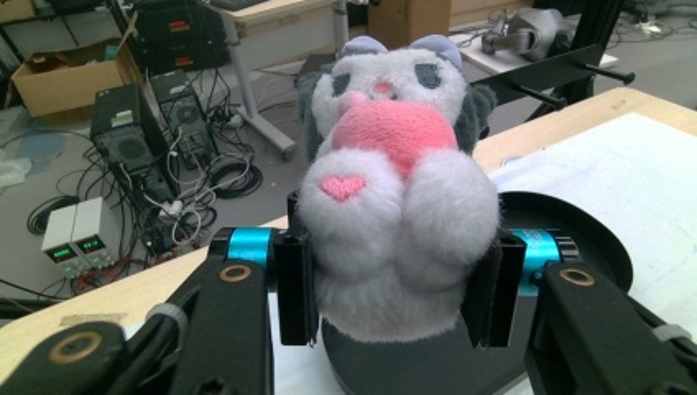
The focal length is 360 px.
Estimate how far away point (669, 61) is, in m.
2.15
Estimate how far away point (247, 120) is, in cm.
181.8
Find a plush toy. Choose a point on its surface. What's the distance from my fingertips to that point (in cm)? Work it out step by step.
Where the fingertips would meet: at (379, 221), depth ≈ 11.4 cm
Plush toy: at (398, 203), depth ≈ 7.2 cm
Forward = object depth − fingertip depth = 7.2 − 11.4 = -4.2 cm
Right of the fingertips ≈ 0.0 cm
Down from the fingertips ≈ -0.6 cm
Straight-line distance = √(forward² + right² + down²) = √((-4.2)² + 0.0² + (-0.6)²) = 4.2 cm
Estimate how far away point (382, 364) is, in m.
0.29
